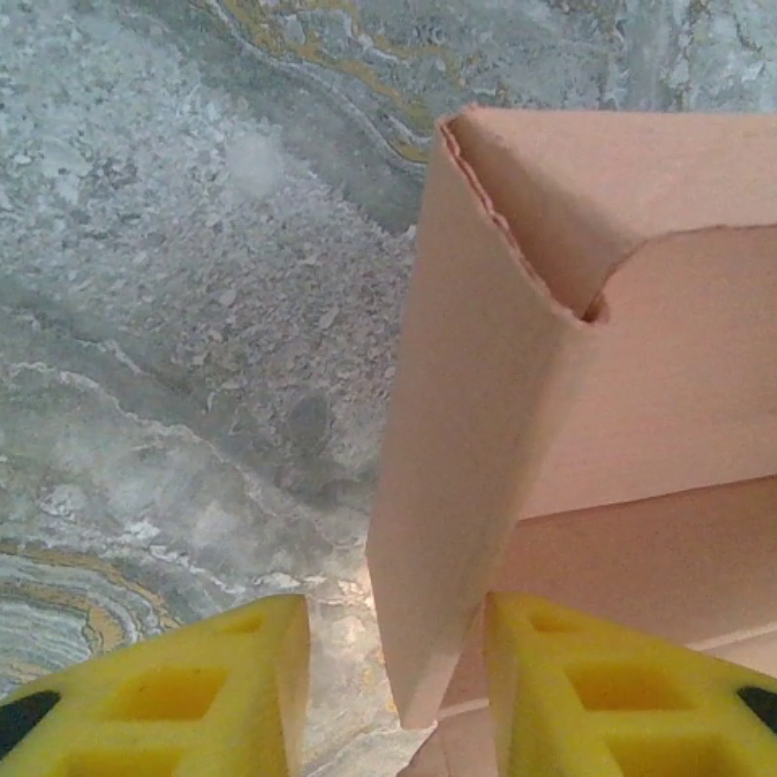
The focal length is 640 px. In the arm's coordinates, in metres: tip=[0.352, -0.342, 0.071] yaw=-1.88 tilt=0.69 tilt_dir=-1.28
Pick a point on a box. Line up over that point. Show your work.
Box: at (685, 481)
Where the gripper would land: (258, 537)
Gap right in the image: about 0.098 m
Gap up in the image: about 0.006 m
Image right, in the arm's axes = (cos(yaw), sin(yaw)) = (cos(-1.88), sin(-1.88)) = (-0.304, -0.953)
Image up, in the arm's axes = (-sin(yaw), cos(yaw)) = (0.953, -0.304)
Move = gap right * image right + gap up * image up = 0.098 * (-0.304, -0.953) + 0.006 * (0.953, -0.304) = (-0.024, -0.095) m
Target = tip + move = (0.352, -0.342) + (-0.024, -0.095) = (0.328, -0.437) m
Distance to move = sqrt((-0.024)^2 + (-0.095)^2) = 0.098 m
Lined up to begin with (within 0.02 m)? 0.098 >= 0.02, so no
